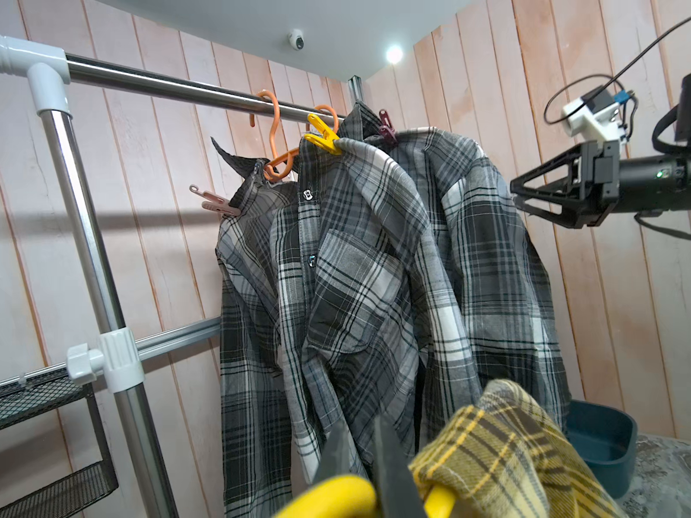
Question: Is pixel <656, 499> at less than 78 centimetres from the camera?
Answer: Yes

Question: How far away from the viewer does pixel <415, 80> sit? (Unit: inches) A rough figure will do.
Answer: Estimated at 31 inches.

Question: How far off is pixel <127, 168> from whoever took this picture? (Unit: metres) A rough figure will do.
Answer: Pixel <127, 168> sits about 0.51 metres away.

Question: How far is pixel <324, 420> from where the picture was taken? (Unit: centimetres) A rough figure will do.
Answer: It's roughly 31 centimetres from the lens.

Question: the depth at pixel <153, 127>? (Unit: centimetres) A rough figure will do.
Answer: It's 55 centimetres away.

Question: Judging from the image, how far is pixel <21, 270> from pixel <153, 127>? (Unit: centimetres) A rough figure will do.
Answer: ~29 centimetres

